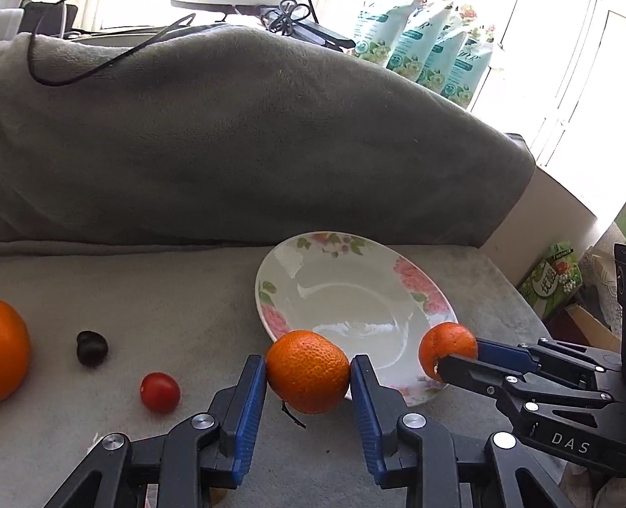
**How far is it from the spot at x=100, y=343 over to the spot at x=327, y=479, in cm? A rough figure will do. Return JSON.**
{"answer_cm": 17}

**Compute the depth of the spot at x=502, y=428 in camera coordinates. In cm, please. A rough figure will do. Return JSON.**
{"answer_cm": 20}

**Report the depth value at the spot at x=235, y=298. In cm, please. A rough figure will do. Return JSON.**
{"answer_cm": 24}

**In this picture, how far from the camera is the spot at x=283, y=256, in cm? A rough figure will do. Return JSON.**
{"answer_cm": 26}

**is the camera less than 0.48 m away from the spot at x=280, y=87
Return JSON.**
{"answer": true}

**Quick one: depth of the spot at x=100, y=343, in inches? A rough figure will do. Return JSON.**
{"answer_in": 6}

